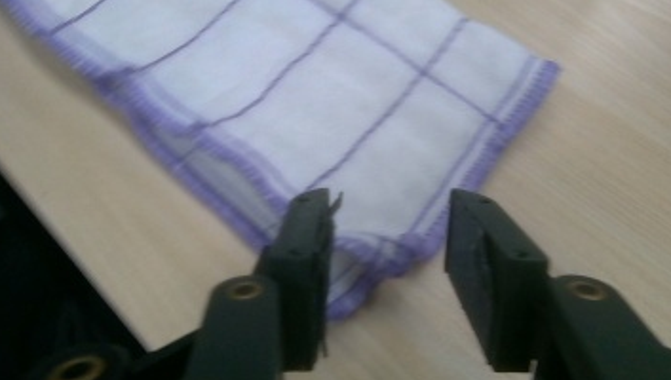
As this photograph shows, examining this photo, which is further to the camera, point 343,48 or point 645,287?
point 343,48

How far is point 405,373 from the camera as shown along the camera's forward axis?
5.14 inches

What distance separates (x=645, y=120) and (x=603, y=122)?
0.019 metres

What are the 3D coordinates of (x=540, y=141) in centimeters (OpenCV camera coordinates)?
(8.4, -2.0, 16.7)

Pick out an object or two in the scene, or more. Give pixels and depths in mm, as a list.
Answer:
- cloth [312, 80]: 177 mm

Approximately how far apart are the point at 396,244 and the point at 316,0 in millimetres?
117

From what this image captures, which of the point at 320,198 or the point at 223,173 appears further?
the point at 223,173

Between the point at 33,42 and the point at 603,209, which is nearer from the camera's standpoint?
the point at 603,209

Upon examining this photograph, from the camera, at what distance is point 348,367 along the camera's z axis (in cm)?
13.2

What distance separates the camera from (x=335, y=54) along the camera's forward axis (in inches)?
7.10

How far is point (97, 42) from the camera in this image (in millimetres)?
180

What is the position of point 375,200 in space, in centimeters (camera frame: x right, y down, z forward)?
(1.5, 0.4, 15.5)

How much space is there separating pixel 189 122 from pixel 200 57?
3.2cm

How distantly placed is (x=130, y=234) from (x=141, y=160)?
31 mm

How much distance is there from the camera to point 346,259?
134mm

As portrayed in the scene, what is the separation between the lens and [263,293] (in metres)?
0.067

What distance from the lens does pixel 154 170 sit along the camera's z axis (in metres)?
0.163

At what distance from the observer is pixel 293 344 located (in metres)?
0.073
